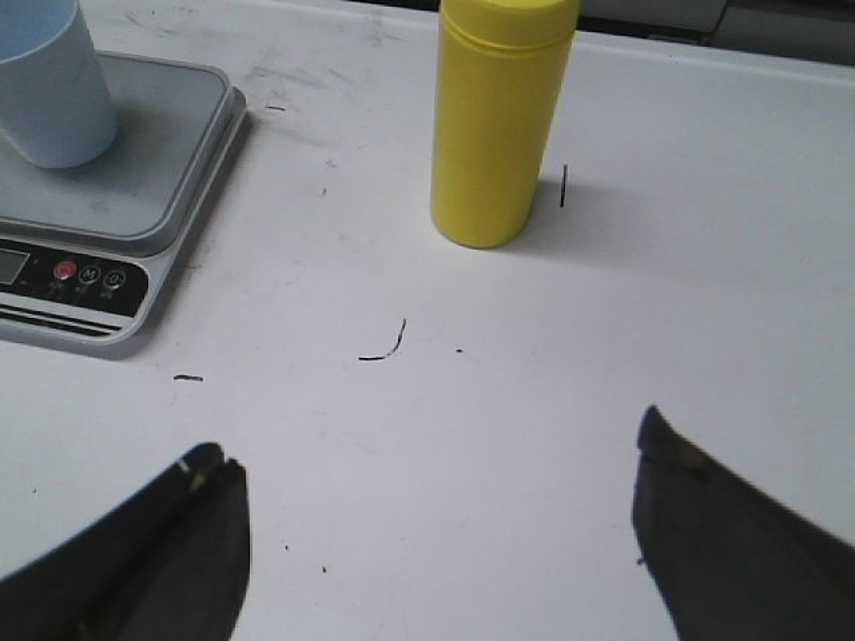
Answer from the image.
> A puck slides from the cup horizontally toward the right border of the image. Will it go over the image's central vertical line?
yes
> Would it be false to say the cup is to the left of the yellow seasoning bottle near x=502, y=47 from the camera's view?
no
